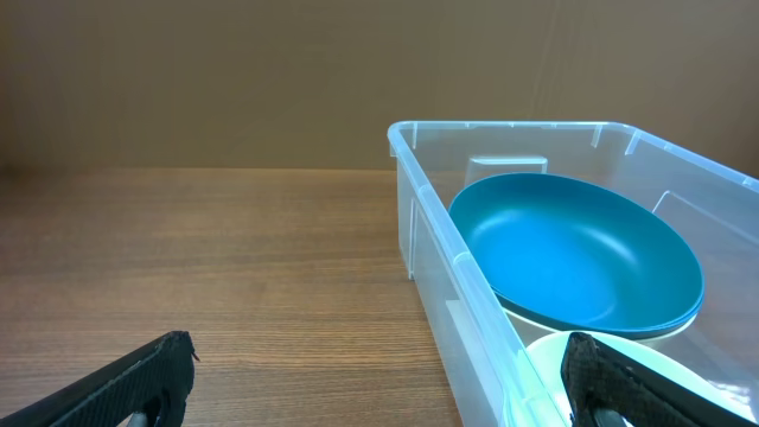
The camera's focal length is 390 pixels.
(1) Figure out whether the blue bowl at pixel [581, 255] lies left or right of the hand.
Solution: right
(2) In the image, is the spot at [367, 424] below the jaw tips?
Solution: yes
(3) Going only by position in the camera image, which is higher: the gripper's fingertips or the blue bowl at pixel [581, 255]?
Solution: the blue bowl at pixel [581, 255]
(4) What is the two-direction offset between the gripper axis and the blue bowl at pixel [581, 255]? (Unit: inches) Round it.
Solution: 8 right and 5 down
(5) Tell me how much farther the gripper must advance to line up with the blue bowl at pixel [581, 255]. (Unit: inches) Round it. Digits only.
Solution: 10
